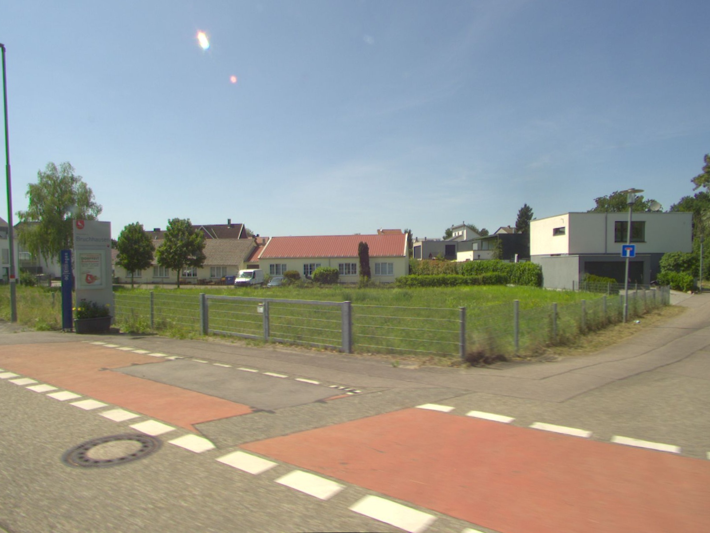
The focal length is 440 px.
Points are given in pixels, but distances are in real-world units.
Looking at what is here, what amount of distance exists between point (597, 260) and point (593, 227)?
298 inches

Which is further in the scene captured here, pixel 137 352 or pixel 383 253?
pixel 383 253

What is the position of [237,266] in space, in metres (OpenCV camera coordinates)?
(-16.93, -0.03, 61.94)

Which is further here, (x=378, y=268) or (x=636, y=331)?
(x=378, y=268)

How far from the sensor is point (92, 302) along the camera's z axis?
41.9 feet

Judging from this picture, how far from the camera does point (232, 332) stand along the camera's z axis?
11.4 m

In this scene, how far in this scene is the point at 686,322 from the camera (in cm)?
1815

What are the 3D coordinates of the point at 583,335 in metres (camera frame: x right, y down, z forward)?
(6.71, 1.94, 12.98)

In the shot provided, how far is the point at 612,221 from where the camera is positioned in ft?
137

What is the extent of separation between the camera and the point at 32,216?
46971mm

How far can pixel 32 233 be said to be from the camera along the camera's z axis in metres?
45.7

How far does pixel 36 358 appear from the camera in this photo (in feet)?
27.3

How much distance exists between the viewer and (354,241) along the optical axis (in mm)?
63260

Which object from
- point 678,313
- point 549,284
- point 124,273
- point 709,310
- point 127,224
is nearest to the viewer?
point 678,313

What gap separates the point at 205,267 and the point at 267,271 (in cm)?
956

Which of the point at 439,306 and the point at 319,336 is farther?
the point at 439,306

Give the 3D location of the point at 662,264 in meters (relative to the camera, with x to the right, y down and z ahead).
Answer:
(28.10, -0.11, 40.67)

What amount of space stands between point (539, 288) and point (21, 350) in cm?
4026

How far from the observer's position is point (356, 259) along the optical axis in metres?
59.6

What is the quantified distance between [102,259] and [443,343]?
35.1ft

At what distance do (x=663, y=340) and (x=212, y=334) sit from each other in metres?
12.9

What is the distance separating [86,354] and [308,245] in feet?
180

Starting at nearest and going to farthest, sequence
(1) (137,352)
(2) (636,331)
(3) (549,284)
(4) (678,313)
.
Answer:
(1) (137,352)
(2) (636,331)
(4) (678,313)
(3) (549,284)
